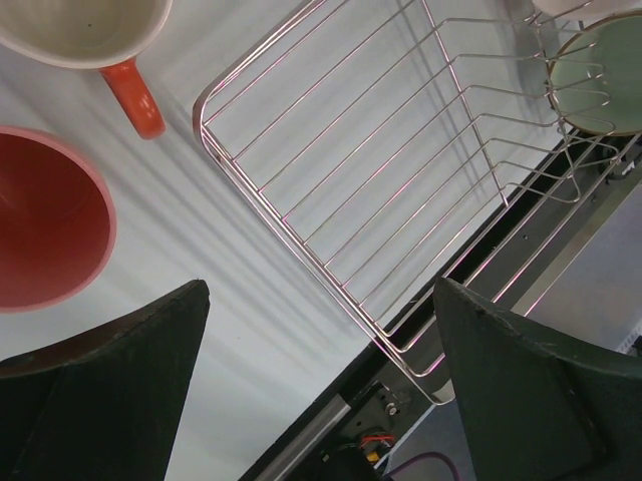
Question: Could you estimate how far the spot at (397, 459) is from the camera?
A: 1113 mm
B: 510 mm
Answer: B

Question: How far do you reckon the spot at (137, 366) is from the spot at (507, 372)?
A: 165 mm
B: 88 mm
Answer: B

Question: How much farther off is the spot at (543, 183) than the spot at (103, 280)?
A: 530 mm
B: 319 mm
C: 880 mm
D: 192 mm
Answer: D

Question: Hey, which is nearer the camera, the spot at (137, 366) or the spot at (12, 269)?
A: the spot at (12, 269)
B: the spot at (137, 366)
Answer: B

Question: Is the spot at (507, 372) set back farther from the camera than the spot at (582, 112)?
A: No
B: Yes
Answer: A

